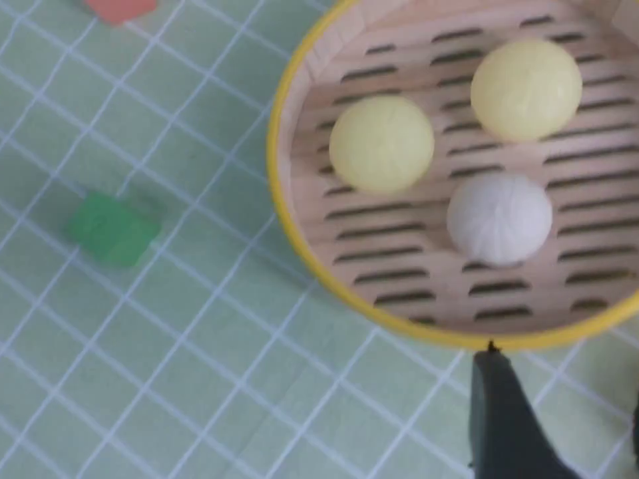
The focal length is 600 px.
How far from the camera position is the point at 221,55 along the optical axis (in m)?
0.442

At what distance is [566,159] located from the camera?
0.331m

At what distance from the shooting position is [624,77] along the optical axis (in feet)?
1.076

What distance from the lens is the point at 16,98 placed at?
49.5 centimetres

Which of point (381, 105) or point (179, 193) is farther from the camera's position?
point (179, 193)

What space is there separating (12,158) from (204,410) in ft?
0.845

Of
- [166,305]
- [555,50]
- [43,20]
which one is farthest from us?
[43,20]

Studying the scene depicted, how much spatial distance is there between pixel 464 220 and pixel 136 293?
0.244 metres

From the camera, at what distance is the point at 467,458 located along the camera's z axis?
1.123 ft

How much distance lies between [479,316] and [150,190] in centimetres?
25.1

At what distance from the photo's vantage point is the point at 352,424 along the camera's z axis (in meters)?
0.367

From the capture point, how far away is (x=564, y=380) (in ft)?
1.097

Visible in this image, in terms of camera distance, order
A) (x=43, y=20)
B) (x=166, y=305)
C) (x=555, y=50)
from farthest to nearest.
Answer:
(x=43, y=20)
(x=166, y=305)
(x=555, y=50)

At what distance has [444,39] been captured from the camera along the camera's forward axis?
35.9 cm

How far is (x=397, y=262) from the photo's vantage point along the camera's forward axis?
335mm

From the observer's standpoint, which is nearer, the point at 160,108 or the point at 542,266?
the point at 542,266

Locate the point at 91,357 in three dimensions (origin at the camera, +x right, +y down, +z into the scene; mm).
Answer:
(-162, 84, 433)

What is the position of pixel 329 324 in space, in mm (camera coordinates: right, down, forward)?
(7, 54, 382)

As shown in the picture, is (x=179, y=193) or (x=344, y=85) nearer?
(x=344, y=85)

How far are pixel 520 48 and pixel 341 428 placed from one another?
0.240m

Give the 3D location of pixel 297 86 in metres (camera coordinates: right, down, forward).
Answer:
(-0.012, -0.086, 0.342)

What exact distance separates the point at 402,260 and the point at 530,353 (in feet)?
0.302

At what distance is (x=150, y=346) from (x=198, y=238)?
81mm
